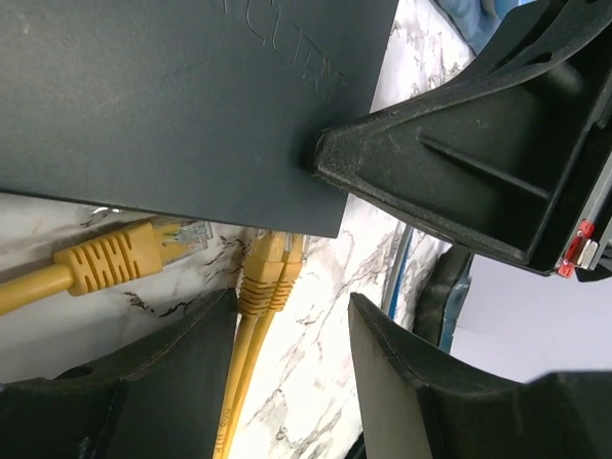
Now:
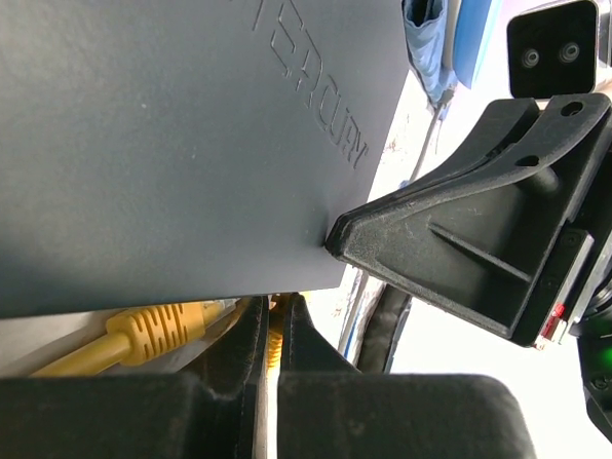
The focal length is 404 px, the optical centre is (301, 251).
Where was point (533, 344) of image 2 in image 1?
[554, 268]
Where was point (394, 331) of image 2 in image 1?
[446, 303]
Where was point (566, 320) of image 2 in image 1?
[596, 241]
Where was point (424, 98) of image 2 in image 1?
[464, 48]
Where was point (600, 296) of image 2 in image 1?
out of view
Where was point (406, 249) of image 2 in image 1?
[395, 164]
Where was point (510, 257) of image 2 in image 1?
[529, 175]
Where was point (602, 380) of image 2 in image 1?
out of view
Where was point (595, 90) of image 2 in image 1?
out of view
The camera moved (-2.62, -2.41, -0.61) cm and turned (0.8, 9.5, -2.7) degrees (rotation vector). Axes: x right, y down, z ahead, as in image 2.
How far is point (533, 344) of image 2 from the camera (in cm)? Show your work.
Same point in image 1: (554, 268)
Lens distortion: small
Without the rotation = (554, 268) rotated by (-0.8, -9.5, 2.7) degrees = (468, 281)
Shift in x = 468 - 533 = -65 px
Pixels from centre = 468 - 301 = 167 px
Depth = (focal length × move right - pixels from centre × move ahead) / shift = (404 × (-2.62) - 167 × (-0.61)) / (-65) = (-1058.48 - (-101.87)) / (-65) = -956.61 / (-65) = 14.7 cm
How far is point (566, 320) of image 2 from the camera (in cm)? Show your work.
Same point in image 1: (596, 241)
Lens distortion: small
Without the rotation = (596, 241) rotated by (-0.8, -9.5, 2.7) degrees = (504, 258)
Shift in x = 504 - 566 = -62 px
Pixels from centre = 504 - 301 = 203 px
Depth = (focal length × move right - pixels from centre × move ahead) / shift = (404 × (-2.62) - 203 × (-0.61)) / (-62) = (-1058.48 - (-123.83)) / (-62) = -934.65 / (-62) = 15.1 cm
